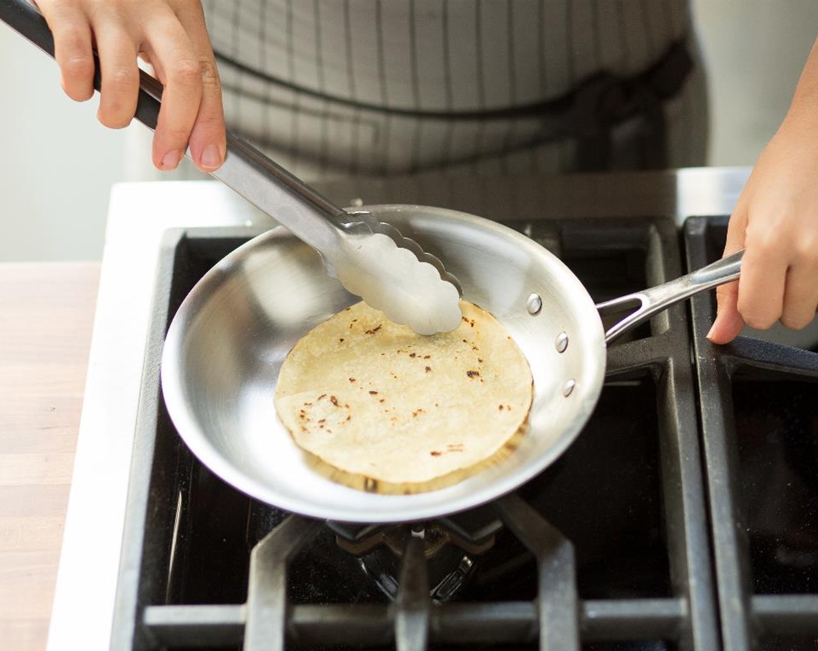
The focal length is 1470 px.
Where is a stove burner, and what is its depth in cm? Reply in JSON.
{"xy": [435, 546], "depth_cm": 83.0}
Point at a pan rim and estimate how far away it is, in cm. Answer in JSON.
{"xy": [389, 502], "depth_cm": 80.1}
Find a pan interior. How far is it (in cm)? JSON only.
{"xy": [302, 297], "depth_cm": 92.3}
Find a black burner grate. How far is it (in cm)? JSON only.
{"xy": [559, 523], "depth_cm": 87.0}
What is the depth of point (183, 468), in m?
0.86
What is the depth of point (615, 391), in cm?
92.9
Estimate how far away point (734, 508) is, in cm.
79.1
